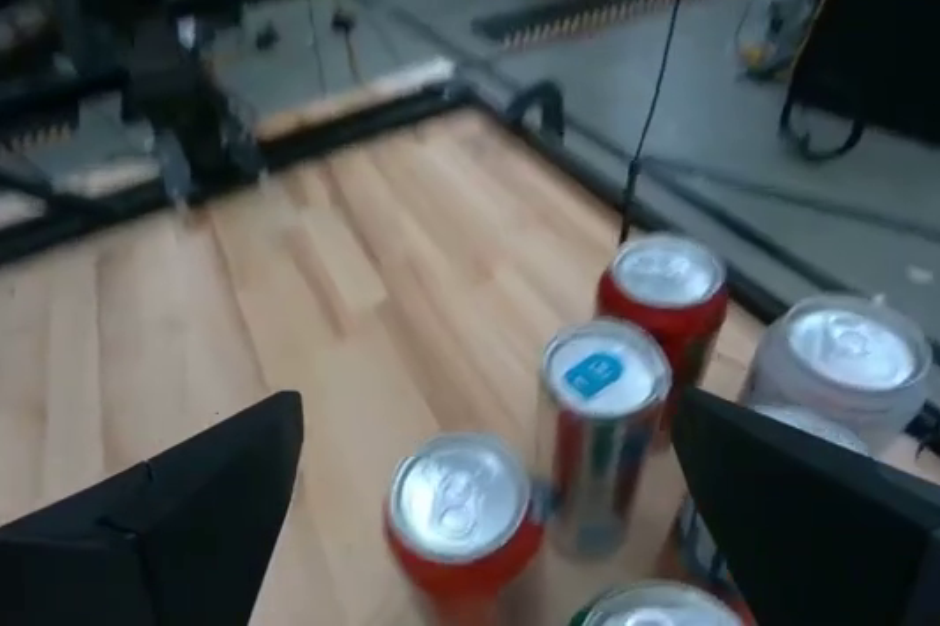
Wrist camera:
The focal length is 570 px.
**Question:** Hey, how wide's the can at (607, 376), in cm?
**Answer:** 4.5 cm

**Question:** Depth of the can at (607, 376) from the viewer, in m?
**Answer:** 0.232 m

